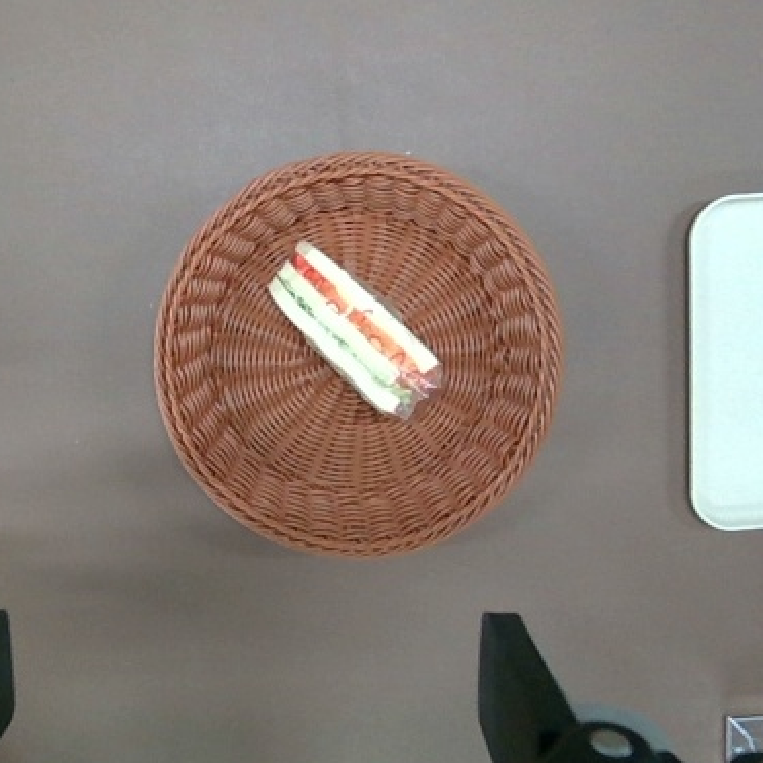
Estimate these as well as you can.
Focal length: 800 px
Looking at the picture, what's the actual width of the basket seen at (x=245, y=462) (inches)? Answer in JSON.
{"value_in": 11.4}
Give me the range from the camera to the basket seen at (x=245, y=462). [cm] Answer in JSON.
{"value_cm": 61.3}
